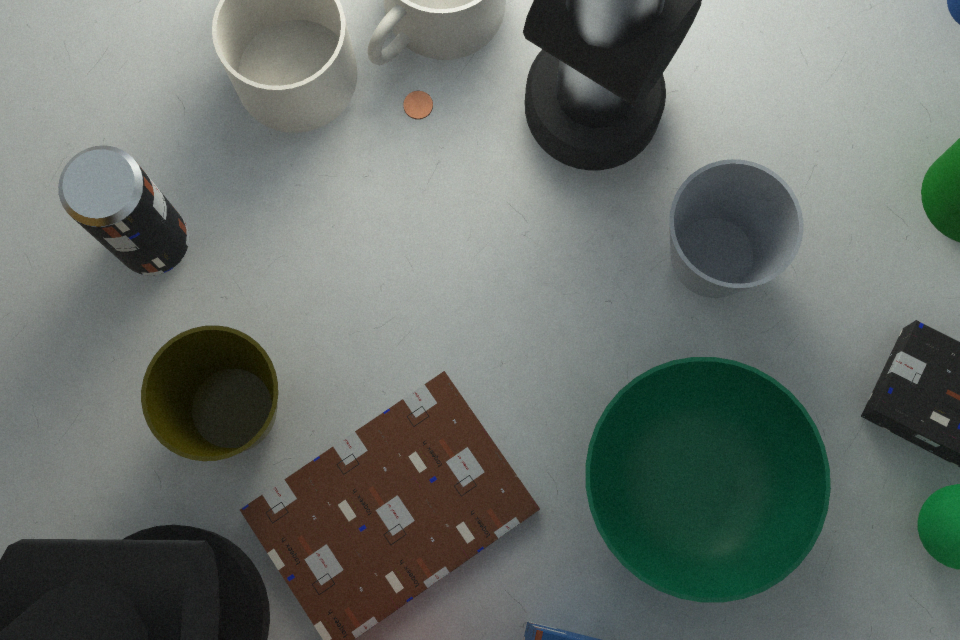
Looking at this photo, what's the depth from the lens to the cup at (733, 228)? 35.8 in
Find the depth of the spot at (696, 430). 34.5 in
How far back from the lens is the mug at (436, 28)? 35.0 in
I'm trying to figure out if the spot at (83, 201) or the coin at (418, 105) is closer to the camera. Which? the spot at (83, 201)
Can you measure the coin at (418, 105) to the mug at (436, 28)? 2.6 in
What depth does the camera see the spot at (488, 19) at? 35.6 in
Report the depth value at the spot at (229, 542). 33.5 in
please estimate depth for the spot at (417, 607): 33.8 in
